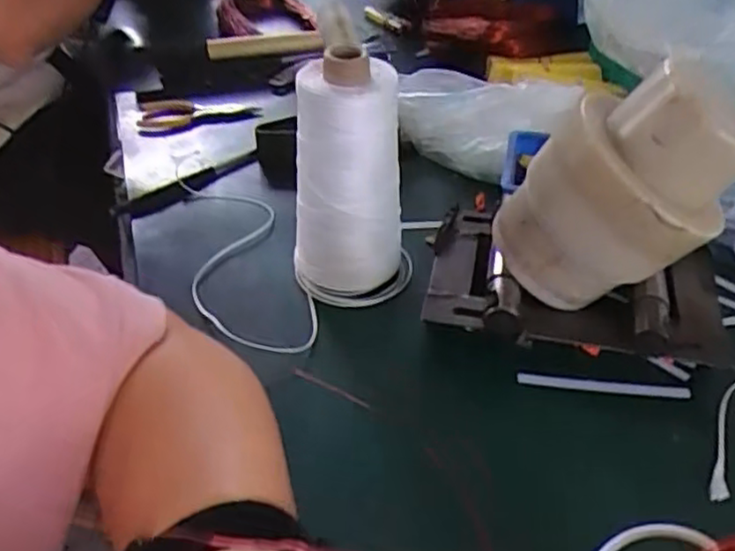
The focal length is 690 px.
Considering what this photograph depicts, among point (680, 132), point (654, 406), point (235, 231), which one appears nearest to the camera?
point (680, 132)

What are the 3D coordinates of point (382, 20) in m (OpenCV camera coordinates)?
(0.020, -0.350, 0.950)

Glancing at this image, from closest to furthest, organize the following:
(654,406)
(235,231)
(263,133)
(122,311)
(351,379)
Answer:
(122,311) < (654,406) < (351,379) < (235,231) < (263,133)

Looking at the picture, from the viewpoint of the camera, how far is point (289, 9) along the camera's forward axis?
951mm

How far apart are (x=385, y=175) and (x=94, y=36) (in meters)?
0.75

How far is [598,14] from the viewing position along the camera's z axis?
2.136 ft

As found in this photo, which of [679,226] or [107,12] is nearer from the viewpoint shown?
[679,226]

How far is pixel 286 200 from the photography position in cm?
62.4

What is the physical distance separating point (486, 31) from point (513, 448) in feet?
1.68

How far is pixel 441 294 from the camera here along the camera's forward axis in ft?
1.61

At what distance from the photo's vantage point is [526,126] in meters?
0.63

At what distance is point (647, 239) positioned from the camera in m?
0.40

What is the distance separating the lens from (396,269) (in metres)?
0.53

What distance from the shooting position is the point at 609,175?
400 mm

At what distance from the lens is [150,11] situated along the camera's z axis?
1.05 metres

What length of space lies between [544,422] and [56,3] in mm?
683

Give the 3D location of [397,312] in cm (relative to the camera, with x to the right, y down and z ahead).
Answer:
(2.2, 2.8, 51.8)

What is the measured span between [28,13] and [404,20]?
44.3 centimetres

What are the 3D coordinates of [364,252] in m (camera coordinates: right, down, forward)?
(-0.002, -0.017, 0.502)

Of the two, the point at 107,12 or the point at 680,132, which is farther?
the point at 107,12

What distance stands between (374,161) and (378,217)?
4.8 cm

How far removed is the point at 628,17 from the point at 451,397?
1.170 ft

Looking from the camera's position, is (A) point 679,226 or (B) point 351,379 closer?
(A) point 679,226
